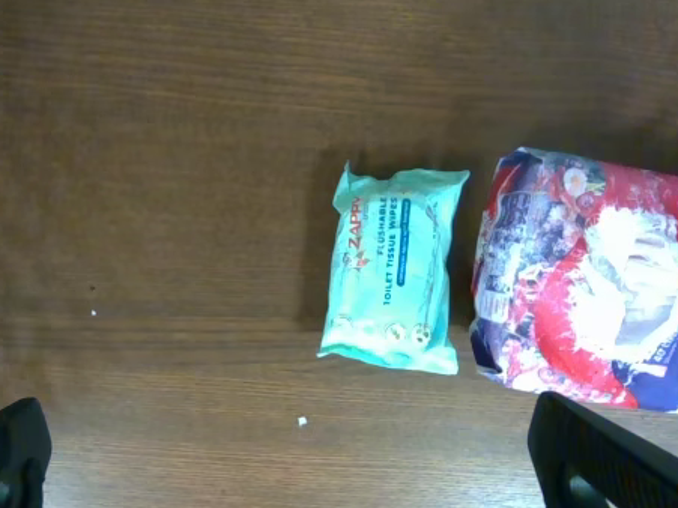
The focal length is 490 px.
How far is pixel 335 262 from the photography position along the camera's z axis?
0.292 metres

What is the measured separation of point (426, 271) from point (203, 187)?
0.488 feet

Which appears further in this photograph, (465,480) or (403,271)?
(465,480)

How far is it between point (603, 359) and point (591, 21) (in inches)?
8.55

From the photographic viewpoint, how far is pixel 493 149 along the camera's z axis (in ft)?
1.075

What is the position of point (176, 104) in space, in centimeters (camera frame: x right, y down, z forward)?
(-10.5, -9.7, 30.6)

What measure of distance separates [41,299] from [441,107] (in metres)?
0.289

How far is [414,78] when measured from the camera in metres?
0.321

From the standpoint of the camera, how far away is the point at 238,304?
12.34 inches

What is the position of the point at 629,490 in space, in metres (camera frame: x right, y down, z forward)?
(0.041, 0.034, 0.074)

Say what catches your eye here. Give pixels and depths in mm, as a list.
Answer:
- wipes (394, 265): 283 mm
- snack bag (600, 287): 271 mm

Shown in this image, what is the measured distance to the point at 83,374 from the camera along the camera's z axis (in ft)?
0.997

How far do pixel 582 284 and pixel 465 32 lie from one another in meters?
0.175

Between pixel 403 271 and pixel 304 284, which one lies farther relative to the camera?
pixel 304 284

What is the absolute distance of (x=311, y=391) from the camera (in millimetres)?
320

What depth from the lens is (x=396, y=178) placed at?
0.302 meters

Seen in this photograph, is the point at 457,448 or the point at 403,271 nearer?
the point at 403,271

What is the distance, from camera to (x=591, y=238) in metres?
0.272
